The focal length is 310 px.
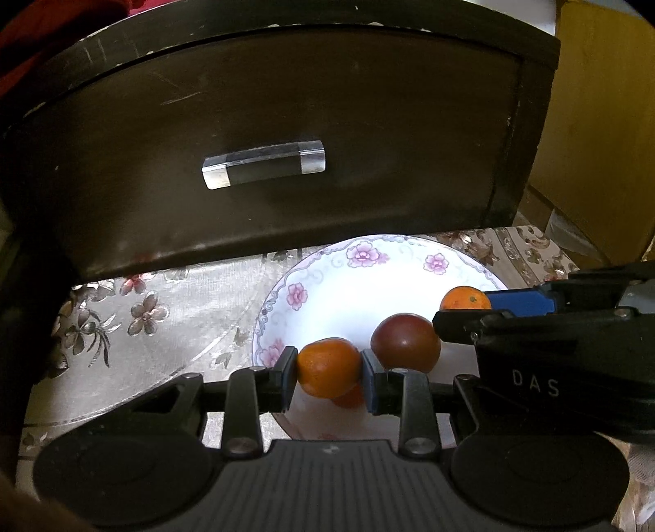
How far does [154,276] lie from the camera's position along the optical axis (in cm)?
24.9

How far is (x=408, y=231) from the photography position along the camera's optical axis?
11.41 inches

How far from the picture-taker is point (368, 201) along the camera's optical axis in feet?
0.842

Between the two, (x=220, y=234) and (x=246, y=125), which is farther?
(x=220, y=234)

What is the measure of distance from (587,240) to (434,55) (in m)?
0.675

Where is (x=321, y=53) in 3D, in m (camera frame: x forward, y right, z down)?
(0.160, -0.005, -0.153)

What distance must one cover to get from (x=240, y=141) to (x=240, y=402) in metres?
0.184

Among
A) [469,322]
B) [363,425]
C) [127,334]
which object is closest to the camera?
[469,322]

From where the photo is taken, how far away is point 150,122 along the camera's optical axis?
0.546ft

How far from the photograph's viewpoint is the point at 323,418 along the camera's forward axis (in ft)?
0.533

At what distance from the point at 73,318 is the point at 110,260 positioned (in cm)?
7.1

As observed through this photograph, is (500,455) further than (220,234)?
No

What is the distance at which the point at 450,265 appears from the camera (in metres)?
0.222

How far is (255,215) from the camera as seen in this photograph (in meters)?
0.246

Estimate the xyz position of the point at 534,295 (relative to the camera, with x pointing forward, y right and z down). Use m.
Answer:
(0.135, 0.109, 0.006)

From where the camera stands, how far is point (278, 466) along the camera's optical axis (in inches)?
2.03

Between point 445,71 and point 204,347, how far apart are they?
278 millimetres

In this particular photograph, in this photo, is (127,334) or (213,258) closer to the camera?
(127,334)

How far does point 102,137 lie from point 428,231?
12.09 inches

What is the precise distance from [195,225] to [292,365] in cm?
17.2

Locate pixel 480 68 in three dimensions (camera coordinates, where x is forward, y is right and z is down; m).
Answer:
(0.175, 0.120, -0.173)

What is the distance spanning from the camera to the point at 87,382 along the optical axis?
0.181 metres

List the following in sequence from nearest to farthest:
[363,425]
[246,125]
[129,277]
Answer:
[363,425], [246,125], [129,277]
